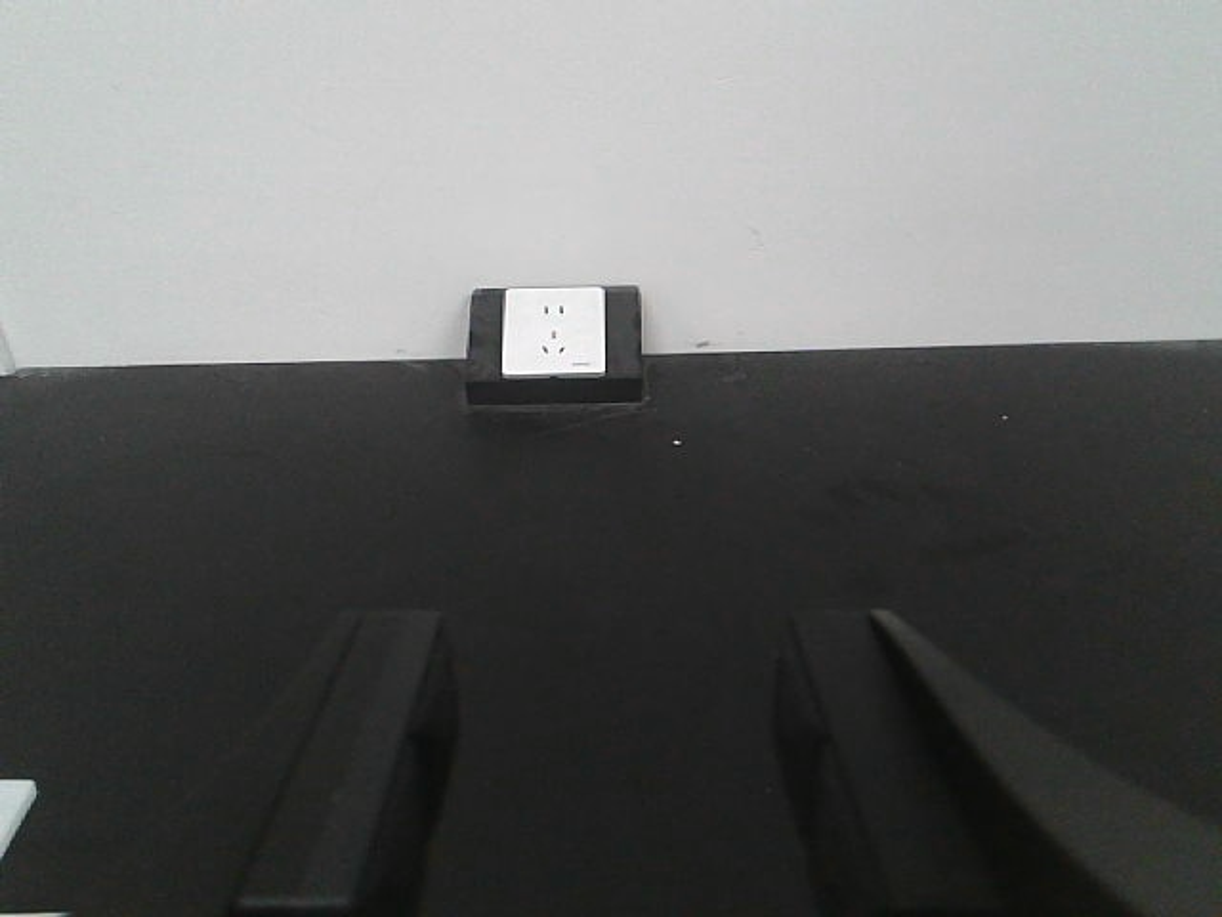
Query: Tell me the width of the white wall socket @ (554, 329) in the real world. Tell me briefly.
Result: Looks like 8.4 cm.
